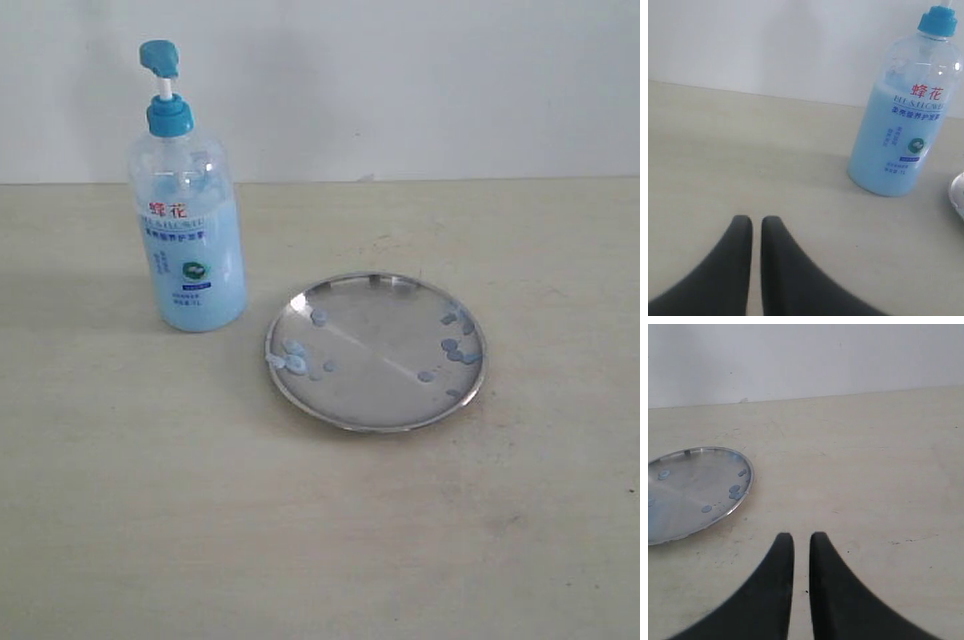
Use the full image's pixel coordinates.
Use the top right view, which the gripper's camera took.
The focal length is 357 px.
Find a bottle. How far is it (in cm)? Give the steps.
Position in the image: (902, 124)
Endpoints: (875, 83), (947, 109)
Apparent size = sqrt((947 - 875)**2 + (109 - 83)**2) = 77 px
True size ~ 8.2 cm
Distance = focal length * true size / apparent size = 357 * 8.2 / 77 = 38.0 cm
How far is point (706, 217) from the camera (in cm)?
38.4
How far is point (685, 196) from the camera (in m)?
0.410
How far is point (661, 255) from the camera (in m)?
0.335
